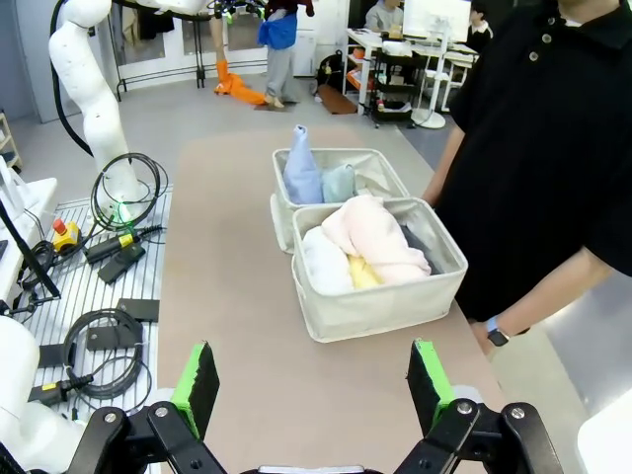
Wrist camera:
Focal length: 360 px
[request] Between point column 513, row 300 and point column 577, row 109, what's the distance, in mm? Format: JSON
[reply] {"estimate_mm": 411}
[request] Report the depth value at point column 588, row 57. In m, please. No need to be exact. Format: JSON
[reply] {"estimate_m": 0.38}
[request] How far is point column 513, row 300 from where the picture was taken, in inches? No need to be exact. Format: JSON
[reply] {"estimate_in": 26}
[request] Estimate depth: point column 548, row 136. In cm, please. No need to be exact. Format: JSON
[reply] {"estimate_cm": 47}
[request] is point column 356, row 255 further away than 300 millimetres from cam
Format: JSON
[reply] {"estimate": true}
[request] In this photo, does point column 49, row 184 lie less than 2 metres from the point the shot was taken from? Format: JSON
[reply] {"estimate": true}
